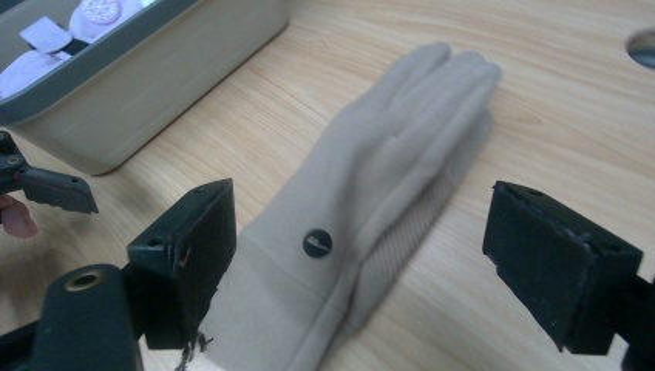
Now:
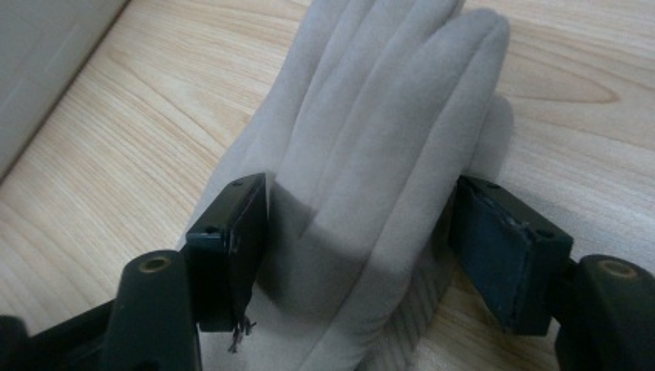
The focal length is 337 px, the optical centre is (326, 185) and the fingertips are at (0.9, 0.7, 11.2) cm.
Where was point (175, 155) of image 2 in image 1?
[297, 124]
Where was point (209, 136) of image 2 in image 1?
[321, 117]
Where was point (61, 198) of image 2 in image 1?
[211, 141]
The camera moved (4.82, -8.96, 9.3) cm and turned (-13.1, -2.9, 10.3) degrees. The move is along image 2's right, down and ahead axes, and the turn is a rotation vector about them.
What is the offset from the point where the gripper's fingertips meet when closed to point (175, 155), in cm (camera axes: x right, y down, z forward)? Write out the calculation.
Match in image 1: (297, 124)
Lens distortion: small
With the camera's turn undone = (297, 124) rotated by (13.1, 2.9, -10.3) degrees = (294, 46)
Parallax in x = 294 − 175 = 119 px
Pixels from centre = 294 − 326 = -32 px
Depth = (focal length × move right − pixels from centre × move ahead) / parallax = (337 × 4.82 − (-32) × 9.3) / 119 = (1624.34 − (-297.6)) / 119 = 1921.94 / 119 = 16.2 cm
Right of the camera = (x − centre x) × depth / focal length = (175 − 326) × 16.2 / 337 = -7.3 cm
Down from the camera = (y − centre y) × depth / focal length = (155 − 185) × 16.2 / 337 = -1.4 cm
From the fingertips = (right, down, depth) − fingertips = (-7.3, -1.4, 16.2) − (0.9, 0.7, 11.2) = (-8.2, -2.1, 5.0) cm
If I closed now, would that point be between the fingertips? no
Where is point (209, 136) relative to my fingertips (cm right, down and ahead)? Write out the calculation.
Match in image 1: (321, 117)
Lens distortion: small
With the camera's turn undone = (321, 117) rotated by (13.1, 2.9, -10.3) degrees = (318, 32)
Parallax in x = 318 − 209 = 109 px
Pixels from centre = 318 − 326 = -8 px
Depth = (focal length × move right − pixels from centre × move ahead) / parallax = (337 × 4.82 − (-8) × 9.3) / 109 = (1624.34 − (-74.4)) / 109 = 1698.74 / 109 = 15.6 cm
Right of the camera = (x − centre x) × depth / focal length = (209 − 326) × 15.6 / 337 = -5.4 cm
Down from the camera = (y − centre y) × depth / focal length = (136 − 185) × 15.6 / 337 = -2.3 cm
From the fingertips = (right, down, depth) − fingertips = (-5.4, -2.3, 15.6) − (0.9, 0.7, 11.2) = (-6.3, -3.0, 4.4) cm
If I closed now, would that point be between the fingertips? no
